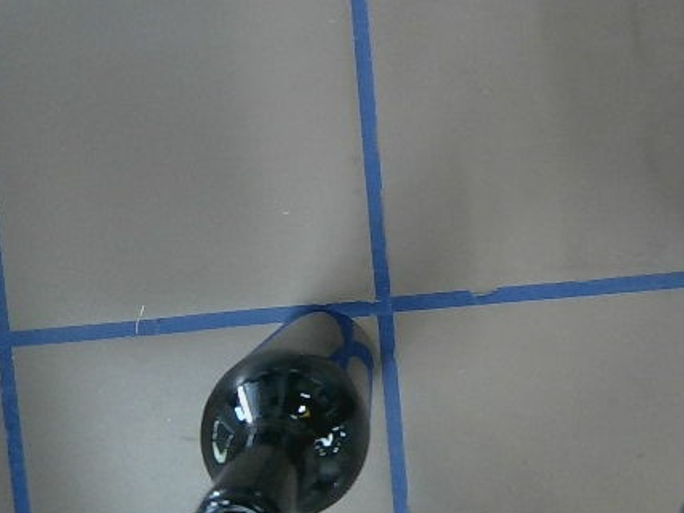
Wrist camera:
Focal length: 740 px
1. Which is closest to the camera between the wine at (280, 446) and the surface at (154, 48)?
the wine at (280, 446)
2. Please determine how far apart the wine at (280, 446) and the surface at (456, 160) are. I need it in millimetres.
236 millimetres
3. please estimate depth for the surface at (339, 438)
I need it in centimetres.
30.3 centimetres
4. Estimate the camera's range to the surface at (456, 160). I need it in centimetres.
45.0 centimetres
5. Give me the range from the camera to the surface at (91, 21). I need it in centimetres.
46.3 centimetres
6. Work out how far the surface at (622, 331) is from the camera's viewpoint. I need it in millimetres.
449 millimetres
